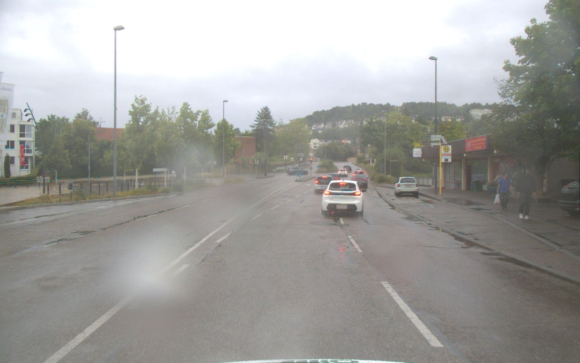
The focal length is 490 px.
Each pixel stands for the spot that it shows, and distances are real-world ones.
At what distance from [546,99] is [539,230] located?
1018 cm

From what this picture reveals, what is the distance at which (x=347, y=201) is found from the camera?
19100 millimetres

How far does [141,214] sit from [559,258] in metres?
14.8

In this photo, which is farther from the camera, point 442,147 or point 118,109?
point 442,147

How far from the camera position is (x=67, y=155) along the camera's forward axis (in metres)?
76.4

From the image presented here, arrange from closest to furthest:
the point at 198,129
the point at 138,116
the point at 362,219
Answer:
the point at 362,219 → the point at 138,116 → the point at 198,129

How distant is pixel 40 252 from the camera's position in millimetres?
9718

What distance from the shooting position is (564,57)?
810 inches

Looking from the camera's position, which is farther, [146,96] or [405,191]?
[405,191]

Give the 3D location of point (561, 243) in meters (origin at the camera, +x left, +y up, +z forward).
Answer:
(-6.32, -1.47, 11.56)

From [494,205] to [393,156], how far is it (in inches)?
1928

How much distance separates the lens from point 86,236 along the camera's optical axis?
12.1 m

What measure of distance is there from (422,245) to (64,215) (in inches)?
508

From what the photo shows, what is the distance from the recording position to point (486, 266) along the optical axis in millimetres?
9051

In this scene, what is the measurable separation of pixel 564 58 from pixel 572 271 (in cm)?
1498

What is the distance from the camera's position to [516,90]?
24461mm

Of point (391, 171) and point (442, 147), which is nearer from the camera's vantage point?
point (442, 147)

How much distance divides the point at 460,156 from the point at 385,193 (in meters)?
8.12

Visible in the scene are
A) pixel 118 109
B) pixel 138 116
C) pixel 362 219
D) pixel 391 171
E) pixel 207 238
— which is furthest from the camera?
pixel 391 171

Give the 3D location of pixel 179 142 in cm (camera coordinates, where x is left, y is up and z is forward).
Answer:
(923, 277, 3915)

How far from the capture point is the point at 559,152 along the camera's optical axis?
2746 cm

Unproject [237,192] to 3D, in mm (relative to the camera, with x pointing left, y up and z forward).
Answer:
(4488, -1036, 38503)

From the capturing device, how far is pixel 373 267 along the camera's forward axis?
853 centimetres
